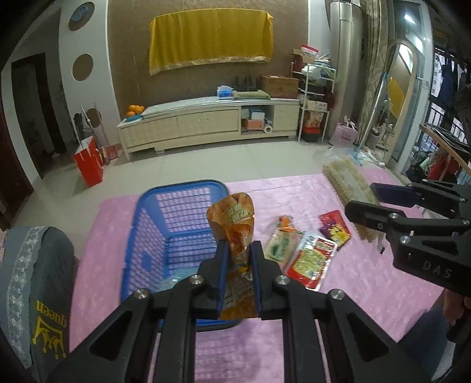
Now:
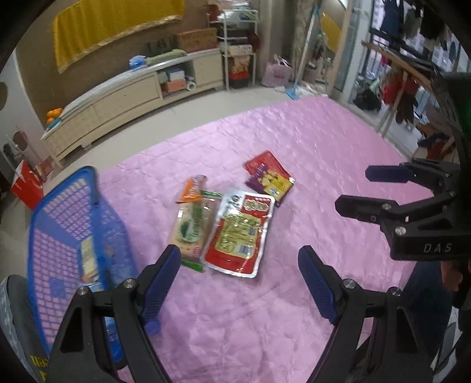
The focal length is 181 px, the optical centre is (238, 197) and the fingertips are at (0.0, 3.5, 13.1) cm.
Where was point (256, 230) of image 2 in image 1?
[322, 263]
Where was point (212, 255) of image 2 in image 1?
[291, 272]
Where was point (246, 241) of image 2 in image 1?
[314, 268]
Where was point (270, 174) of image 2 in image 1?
[337, 227]
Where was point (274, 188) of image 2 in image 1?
[337, 238]
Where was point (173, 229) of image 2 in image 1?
[265, 248]
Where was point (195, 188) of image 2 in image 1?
[291, 223]
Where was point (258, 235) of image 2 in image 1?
[323, 266]
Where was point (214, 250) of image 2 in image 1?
[292, 269]
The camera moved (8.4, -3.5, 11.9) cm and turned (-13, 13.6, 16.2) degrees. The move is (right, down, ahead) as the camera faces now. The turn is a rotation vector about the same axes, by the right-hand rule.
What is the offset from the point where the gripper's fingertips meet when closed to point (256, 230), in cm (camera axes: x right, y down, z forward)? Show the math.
Match in image 1: (322, 263)
Lens distortion: too large to triangulate
Depth ~ 26.6 cm
Right of the camera = (x - centre x) * depth / focal length = (256 - 238) * 26.6 / 181 = 2.6 cm
Down from the camera = (y - centre y) * depth / focal length = (230 - 197) * 26.6 / 181 = 4.8 cm
From the fingertips = (right, down, depth) - fingertips = (2.6, 4.8, 26.6) - (0.0, 3.5, 13.1) = (2.6, 1.3, 13.5) cm
Between the fingers? no
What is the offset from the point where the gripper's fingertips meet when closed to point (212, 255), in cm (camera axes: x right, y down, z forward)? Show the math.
Match in image 1: (291, 272)
Lens distortion: too large to triangulate
Depth ~ 23.8 cm
Right of the camera ~ -3.5 cm
Down from the camera ~ 8.0 cm
From the fingertips = (right, down, depth) - fingertips = (-3.5, 8.0, 23.8) - (0.0, 3.5, 13.1) = (-3.5, 4.5, 10.7) cm
Between the fingers? no
